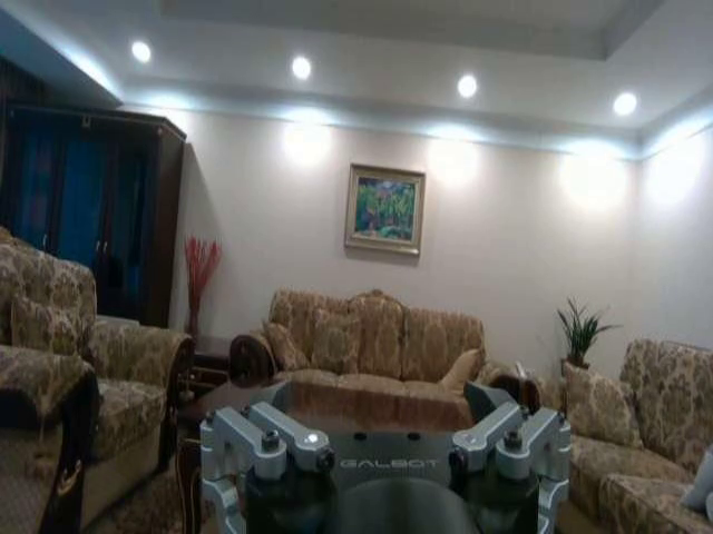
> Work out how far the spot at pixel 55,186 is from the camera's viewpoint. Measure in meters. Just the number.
3.44
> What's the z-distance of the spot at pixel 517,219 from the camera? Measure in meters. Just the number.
3.68
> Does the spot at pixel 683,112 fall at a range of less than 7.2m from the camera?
Yes.
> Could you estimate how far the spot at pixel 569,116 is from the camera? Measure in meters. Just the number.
3.53
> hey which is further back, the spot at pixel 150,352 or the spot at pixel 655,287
spot at pixel 655,287
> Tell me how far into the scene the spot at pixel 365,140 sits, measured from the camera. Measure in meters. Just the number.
3.78
